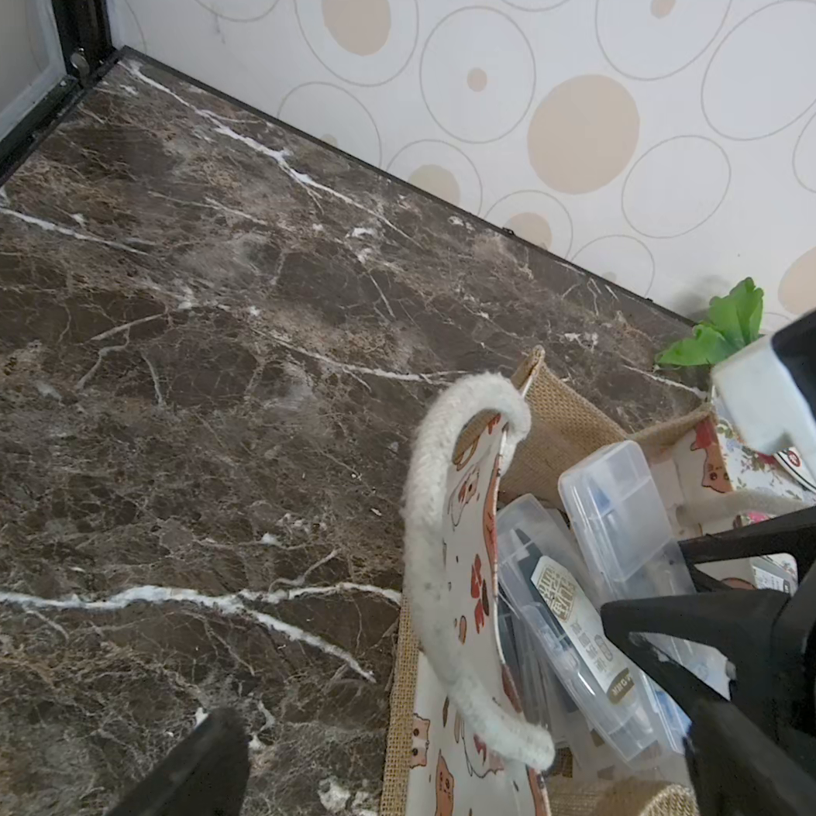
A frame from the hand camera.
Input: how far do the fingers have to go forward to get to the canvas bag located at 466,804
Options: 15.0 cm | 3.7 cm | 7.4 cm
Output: 7.4 cm
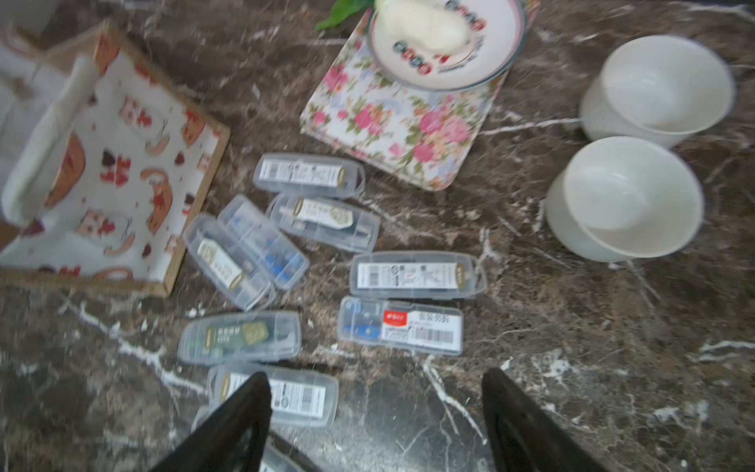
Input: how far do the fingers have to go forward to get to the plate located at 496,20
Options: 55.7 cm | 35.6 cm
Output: 35.6 cm
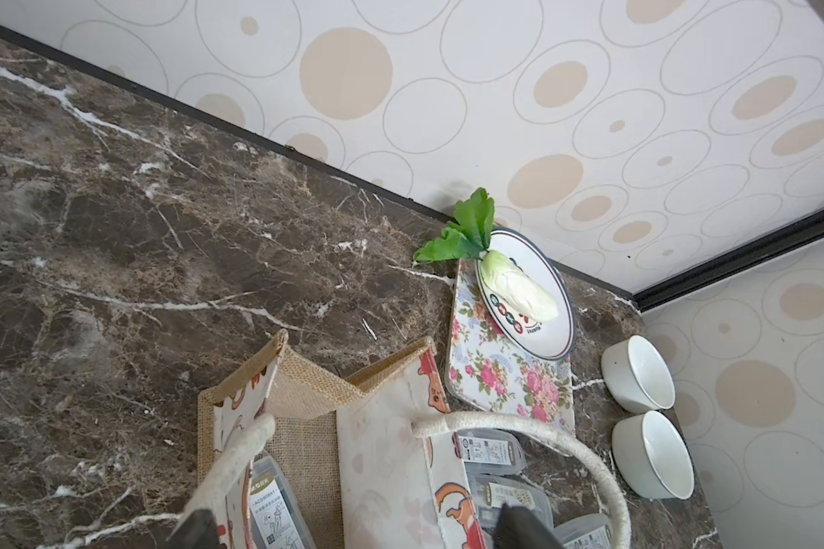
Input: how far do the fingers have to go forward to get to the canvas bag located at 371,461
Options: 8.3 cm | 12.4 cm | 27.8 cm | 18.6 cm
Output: 18.6 cm
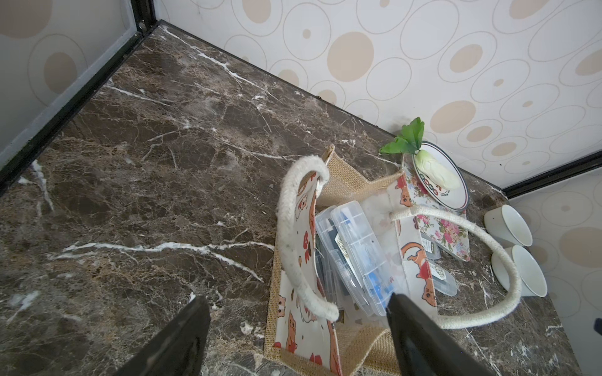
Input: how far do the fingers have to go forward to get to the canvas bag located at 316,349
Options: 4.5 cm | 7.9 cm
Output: 4.5 cm
